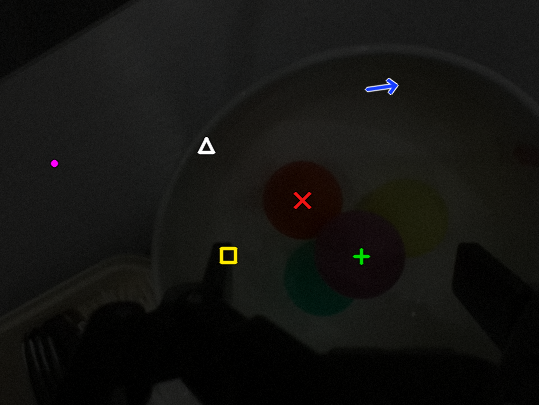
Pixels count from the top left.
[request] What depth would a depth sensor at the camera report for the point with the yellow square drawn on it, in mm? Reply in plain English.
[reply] I'd say 144mm.
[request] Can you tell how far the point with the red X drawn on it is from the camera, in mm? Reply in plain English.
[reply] That's 212mm.
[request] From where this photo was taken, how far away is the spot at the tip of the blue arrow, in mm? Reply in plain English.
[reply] Approximately 173mm.
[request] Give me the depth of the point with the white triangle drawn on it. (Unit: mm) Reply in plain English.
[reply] Estimated at 160mm.
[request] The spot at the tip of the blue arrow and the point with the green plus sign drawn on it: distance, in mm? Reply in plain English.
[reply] Estimated: 74mm.
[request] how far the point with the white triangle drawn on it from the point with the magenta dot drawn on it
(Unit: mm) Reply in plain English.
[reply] They're about 124mm apart.
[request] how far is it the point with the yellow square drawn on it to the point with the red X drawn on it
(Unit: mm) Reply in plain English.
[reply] Roughly 78mm in a straight line.
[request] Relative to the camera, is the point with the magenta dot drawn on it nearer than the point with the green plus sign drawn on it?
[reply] No
